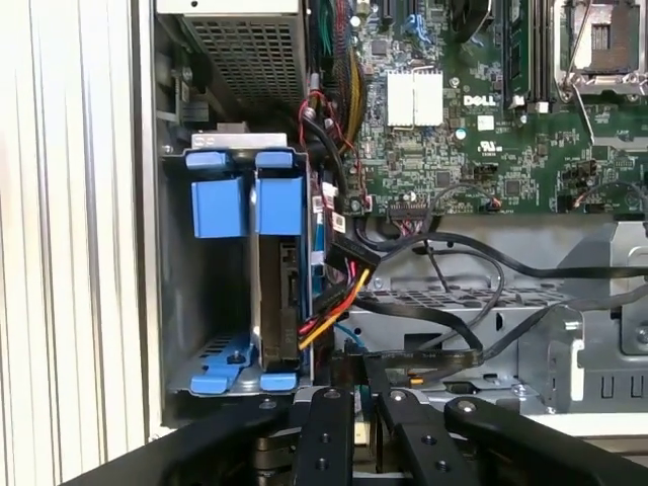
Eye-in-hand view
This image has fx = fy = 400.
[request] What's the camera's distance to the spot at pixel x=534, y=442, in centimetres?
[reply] 8.5
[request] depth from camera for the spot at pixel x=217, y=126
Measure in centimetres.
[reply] 22.0
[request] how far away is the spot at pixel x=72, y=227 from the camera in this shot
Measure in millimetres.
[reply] 338
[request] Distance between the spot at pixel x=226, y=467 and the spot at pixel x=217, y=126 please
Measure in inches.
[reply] 7.0
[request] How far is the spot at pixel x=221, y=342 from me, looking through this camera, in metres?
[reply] 0.256
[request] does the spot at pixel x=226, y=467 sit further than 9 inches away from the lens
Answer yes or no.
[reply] no
